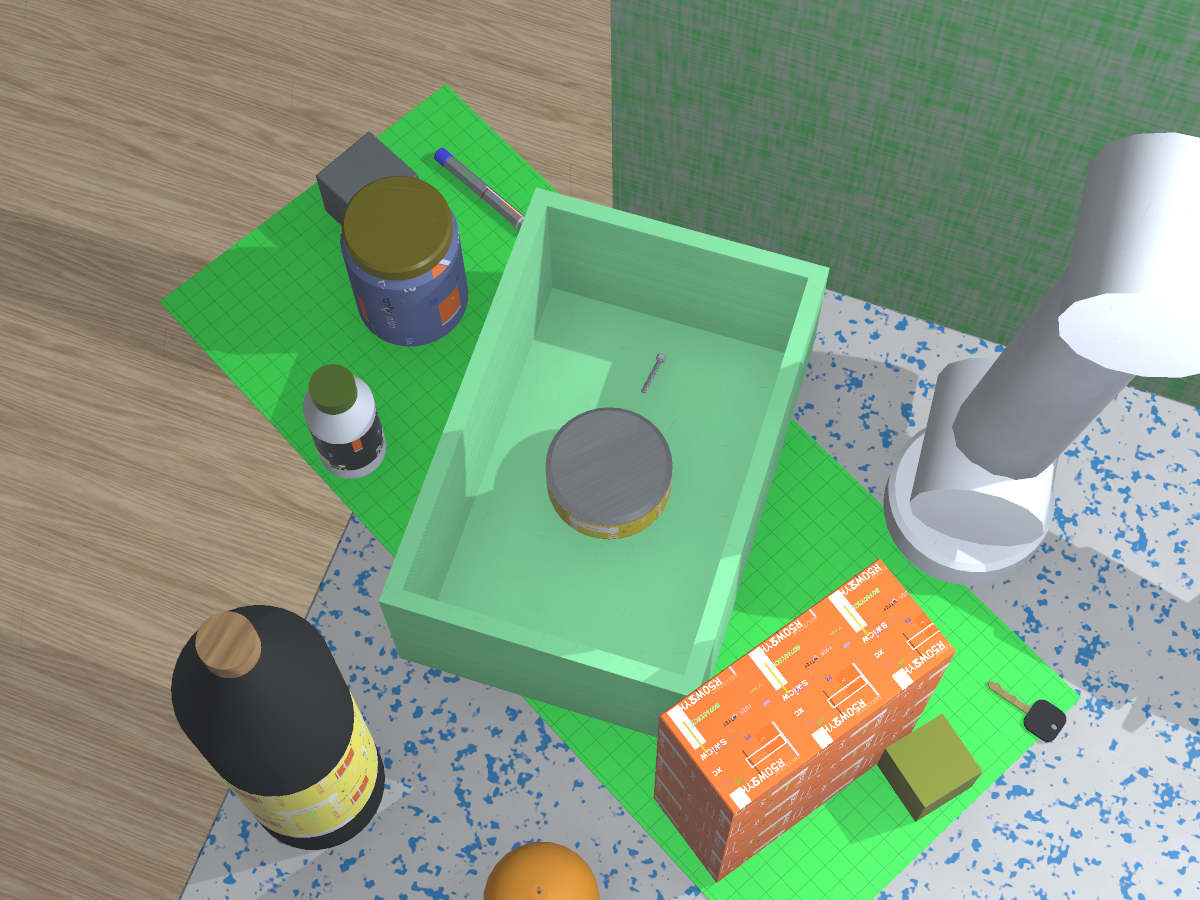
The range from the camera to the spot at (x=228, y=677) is 97 centimetres.
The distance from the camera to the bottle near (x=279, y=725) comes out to 101 centimetres.
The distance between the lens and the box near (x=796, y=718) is 105 centimetres.
